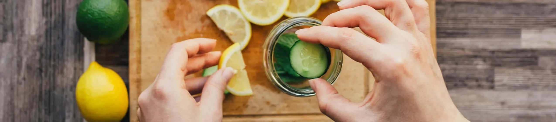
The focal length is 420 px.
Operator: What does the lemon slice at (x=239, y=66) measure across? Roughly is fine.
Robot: 3 centimeters
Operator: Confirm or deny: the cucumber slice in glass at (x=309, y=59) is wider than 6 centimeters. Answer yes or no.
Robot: no
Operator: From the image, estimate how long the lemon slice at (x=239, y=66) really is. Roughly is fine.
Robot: 6 centimeters
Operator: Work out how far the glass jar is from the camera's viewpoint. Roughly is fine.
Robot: 44 centimeters
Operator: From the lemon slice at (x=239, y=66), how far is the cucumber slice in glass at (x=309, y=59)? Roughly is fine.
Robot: 11 centimeters
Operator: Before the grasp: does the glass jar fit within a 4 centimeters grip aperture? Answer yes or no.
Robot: no
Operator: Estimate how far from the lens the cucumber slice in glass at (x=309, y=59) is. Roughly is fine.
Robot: 39 centimeters
